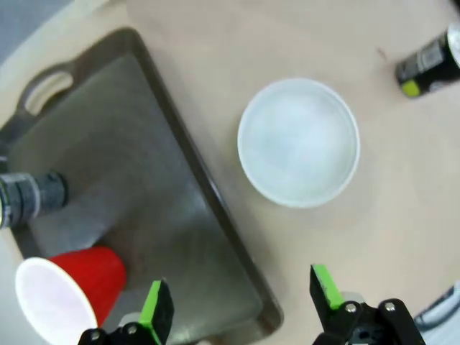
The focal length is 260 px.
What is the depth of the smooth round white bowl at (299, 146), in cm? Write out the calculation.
Physical size: about 12.8 cm
Opposite edges: (298, 78), (298, 207)
Size in the image = 207 - 78 = 129 px
Depth = focal length * physical size / size in the image = 260 * 12.8 / 129 = 25.8 cm
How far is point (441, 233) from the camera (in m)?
0.30
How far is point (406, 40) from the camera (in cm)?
28.1
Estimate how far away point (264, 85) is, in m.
0.27
